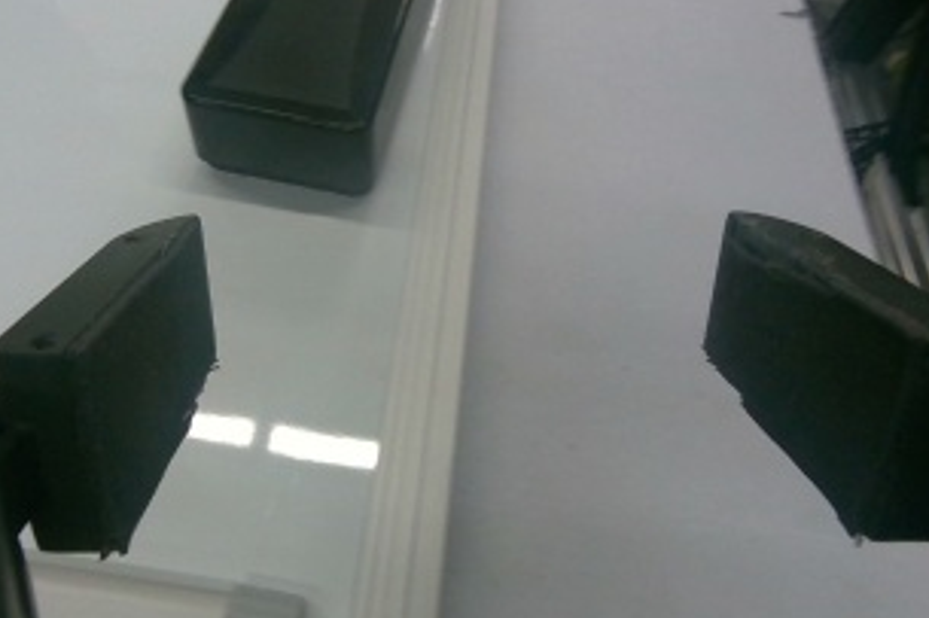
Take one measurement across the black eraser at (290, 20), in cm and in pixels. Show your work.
Real size ≈ 5.1 cm
Opposite edges: (227, 3), (398, 49)
Apparent size = √((398 − 227)² + (49 − 3)²) = 177 px
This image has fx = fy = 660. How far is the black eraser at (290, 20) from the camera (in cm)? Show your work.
Distance = focal length × real size / apparent size = 660 × 5.1 / 177 = 19.0 cm
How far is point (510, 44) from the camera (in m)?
0.241
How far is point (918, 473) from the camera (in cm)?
7.0
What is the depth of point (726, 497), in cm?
15.8
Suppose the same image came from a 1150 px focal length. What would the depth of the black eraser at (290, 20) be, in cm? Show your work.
Distance = focal length × real size / apparent size = 1150 × 5.1 / 177 = 33.1 cm
